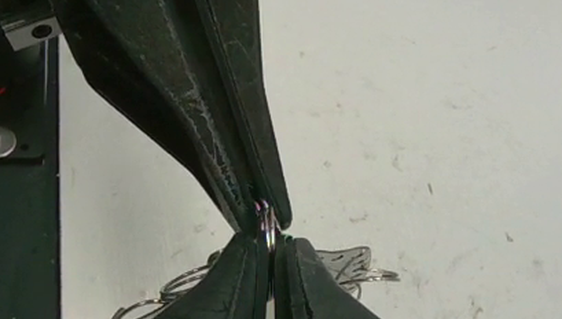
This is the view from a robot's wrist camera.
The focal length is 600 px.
From the lens, the spot at pixel (x=136, y=241) is about 46.4 cm away.
Along the camera's viewing axis, the spot at pixel (x=326, y=22) is 67.5 cm out.
The segment joining the spot at pixel (x=326, y=22) and the spot at pixel (x=514, y=213) has a length of 28.9 cm.
As the crow flies, the spot at pixel (x=184, y=316) to the spot at pixel (x=551, y=182) is 64.3 cm.
